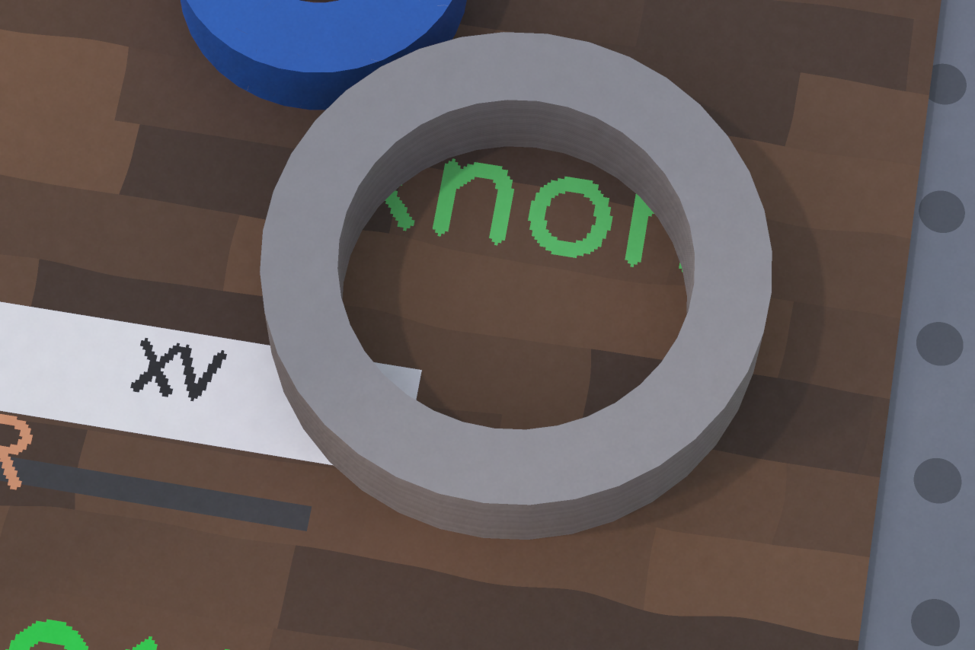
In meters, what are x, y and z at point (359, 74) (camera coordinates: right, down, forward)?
(-0.028, -0.055, 0.664)

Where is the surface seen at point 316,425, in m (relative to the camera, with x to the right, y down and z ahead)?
(-0.036, 0.021, 0.633)

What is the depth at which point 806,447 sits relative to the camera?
25.56 inches

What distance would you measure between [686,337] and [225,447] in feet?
0.336

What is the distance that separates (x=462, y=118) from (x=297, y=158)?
0.125 feet

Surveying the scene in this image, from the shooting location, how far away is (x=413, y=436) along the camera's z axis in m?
0.624

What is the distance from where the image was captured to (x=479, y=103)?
2.141ft

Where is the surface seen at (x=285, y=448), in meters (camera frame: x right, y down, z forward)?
(-0.044, 0.027, 0.648)

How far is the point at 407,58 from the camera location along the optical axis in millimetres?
656

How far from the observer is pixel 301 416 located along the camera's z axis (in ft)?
2.109

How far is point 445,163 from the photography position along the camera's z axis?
67.3 cm

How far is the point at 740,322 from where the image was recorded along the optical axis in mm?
634

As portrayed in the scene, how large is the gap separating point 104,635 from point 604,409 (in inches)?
4.55

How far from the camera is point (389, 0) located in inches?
26.25

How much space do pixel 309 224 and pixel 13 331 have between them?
0.072m

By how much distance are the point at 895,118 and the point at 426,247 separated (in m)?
0.110

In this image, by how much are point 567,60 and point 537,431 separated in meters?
0.086

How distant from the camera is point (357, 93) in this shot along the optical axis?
65.3 cm
